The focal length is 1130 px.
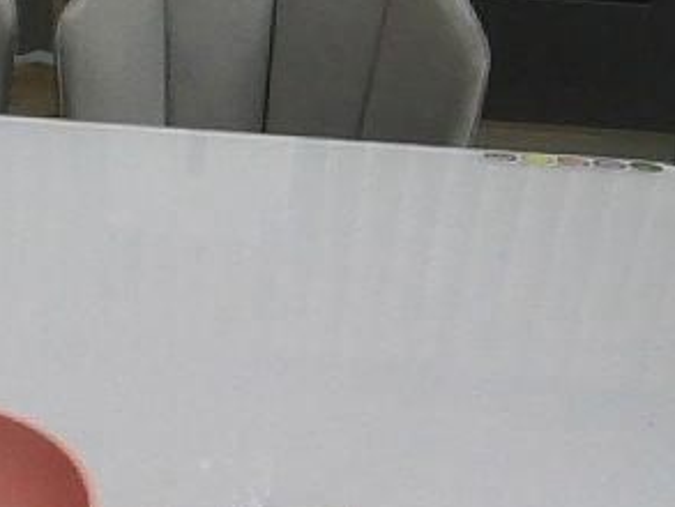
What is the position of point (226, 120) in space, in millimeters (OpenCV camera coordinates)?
(-131, -158, 1347)

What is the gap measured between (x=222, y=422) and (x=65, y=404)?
72 mm

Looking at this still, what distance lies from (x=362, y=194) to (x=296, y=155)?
0.295ft

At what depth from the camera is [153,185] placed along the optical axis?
780 mm

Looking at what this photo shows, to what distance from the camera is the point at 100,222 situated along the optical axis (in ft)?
2.323

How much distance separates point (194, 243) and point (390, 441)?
232mm

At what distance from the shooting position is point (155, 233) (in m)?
0.702

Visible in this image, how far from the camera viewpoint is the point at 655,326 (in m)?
0.662

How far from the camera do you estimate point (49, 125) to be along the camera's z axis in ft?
2.899

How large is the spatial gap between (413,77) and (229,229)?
607 millimetres

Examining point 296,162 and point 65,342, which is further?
point 296,162

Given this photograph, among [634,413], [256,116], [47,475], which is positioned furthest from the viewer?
[256,116]

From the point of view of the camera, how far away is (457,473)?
1.622ft

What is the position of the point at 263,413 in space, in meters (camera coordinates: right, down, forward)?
(-0.033, 0.073, 0.517)

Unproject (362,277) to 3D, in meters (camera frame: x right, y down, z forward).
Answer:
(0.015, 0.014, 0.674)

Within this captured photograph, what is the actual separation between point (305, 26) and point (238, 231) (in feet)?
2.171

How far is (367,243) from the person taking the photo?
72.4 cm

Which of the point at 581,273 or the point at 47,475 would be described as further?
the point at 581,273

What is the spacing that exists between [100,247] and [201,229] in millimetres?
73

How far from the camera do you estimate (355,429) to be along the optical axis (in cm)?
51.5

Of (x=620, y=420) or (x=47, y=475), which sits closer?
(x=47, y=475)

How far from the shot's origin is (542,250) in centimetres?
74.8

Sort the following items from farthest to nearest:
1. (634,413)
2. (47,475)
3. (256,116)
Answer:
(256,116) > (634,413) > (47,475)
